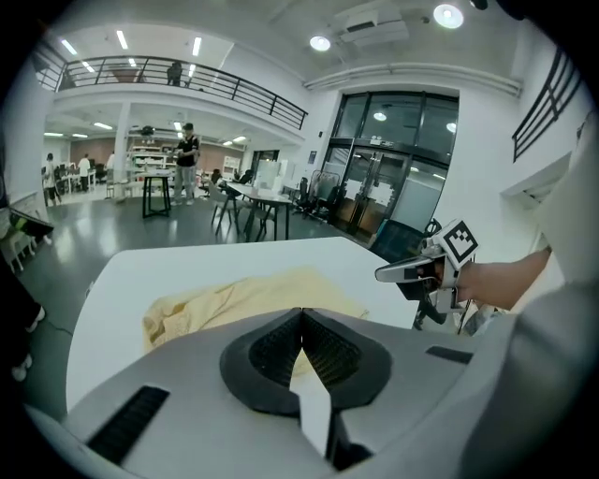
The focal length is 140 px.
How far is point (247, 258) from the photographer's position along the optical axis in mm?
463

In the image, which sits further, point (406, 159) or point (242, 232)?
point (406, 159)

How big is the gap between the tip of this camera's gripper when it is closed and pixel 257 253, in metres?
0.435

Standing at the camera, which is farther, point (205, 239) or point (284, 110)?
point (284, 110)

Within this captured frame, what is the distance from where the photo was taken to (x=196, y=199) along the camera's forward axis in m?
3.299

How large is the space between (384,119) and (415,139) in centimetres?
115.6

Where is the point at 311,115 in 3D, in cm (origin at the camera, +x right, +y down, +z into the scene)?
(40.3, -456.0, 425.6)

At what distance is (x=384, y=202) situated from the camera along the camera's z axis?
327.7cm

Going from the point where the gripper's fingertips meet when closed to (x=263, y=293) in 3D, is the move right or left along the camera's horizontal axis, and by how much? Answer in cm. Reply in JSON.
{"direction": "left", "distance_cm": 9.9}

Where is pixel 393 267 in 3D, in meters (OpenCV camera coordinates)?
(0.174, 0.054, 0.235)

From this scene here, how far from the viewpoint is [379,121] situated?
3083 millimetres

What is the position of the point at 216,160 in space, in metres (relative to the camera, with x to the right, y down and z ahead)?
(-3.743, -3.509, 5.337)

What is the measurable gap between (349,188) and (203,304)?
4373 mm

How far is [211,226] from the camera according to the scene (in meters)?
2.183

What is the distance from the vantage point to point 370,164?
3.385m

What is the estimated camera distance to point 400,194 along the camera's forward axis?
9.742 ft

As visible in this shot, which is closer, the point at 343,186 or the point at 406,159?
the point at 406,159

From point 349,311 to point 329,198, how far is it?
12.613 ft

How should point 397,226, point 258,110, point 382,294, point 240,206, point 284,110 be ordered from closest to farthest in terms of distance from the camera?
point 382,294, point 397,226, point 240,206, point 258,110, point 284,110

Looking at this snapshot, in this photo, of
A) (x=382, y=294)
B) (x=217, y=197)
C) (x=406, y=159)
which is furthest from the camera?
(x=406, y=159)

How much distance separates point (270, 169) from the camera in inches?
219.58

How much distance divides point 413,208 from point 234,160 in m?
7.073

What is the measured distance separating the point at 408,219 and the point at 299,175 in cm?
385.2

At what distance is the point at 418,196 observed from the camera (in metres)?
2.704

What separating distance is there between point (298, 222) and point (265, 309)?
364.1 cm

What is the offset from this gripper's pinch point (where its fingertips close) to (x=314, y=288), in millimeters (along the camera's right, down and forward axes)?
(36, 96, 296)

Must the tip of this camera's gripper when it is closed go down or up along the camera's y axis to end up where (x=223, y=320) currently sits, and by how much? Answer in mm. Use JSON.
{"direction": "down", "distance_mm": 102}
